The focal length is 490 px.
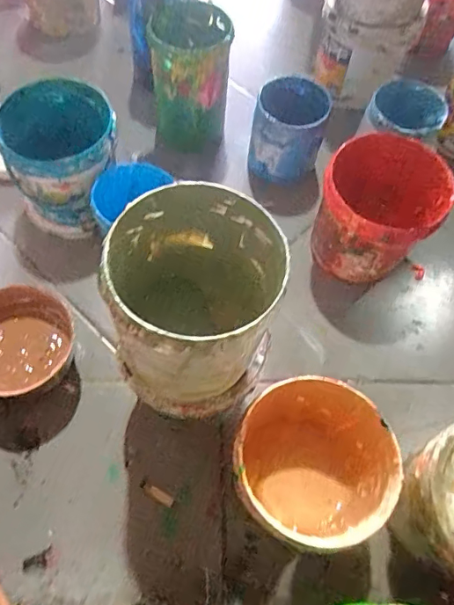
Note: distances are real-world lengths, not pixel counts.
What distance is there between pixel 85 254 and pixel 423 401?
1.366 feet

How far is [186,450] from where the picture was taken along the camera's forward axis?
0.49 metres

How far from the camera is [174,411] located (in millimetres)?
388

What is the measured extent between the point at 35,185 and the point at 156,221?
0.24m

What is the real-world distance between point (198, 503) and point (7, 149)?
40.0 centimetres

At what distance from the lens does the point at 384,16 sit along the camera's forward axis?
1.934 ft

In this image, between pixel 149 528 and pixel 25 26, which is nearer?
pixel 149 528

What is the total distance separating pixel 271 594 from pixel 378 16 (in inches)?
24.86

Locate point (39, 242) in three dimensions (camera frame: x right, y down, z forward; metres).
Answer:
(-0.233, -0.074, 0.589)

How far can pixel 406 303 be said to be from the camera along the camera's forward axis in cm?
59.0

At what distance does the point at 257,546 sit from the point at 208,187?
33.6 centimetres

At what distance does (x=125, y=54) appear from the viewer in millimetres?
782

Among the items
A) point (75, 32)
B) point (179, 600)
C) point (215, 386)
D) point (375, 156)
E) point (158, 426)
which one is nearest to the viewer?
point (215, 386)

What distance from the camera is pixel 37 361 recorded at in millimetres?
489

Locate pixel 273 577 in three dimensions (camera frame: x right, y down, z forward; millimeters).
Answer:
(40, 249, 451)

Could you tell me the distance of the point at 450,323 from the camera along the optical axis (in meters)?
0.58

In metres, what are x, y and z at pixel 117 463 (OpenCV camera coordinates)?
(-0.111, 0.161, 0.485)

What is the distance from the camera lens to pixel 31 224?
59.3 centimetres

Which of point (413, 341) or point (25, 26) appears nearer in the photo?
point (413, 341)

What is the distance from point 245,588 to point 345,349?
26.4 centimetres

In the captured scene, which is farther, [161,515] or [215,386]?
[161,515]

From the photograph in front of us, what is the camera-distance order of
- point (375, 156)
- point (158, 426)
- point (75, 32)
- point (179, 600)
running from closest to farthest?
point (179, 600) → point (158, 426) → point (375, 156) → point (75, 32)

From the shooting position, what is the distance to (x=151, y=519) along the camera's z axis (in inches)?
18.35
